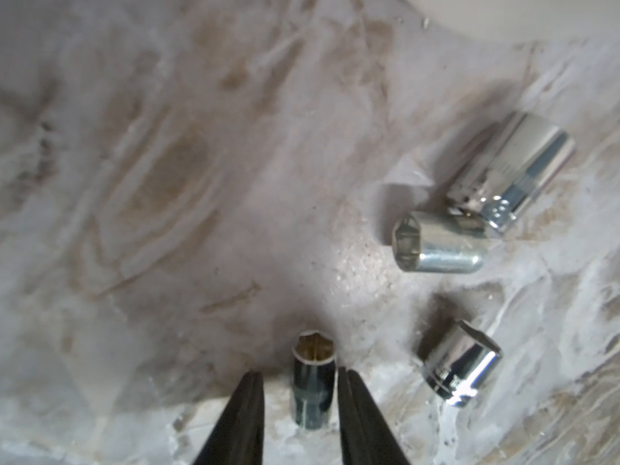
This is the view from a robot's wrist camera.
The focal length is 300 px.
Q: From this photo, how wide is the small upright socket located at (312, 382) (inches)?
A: 0.5 inches
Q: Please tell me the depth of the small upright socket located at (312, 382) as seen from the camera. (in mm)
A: 88 millimetres
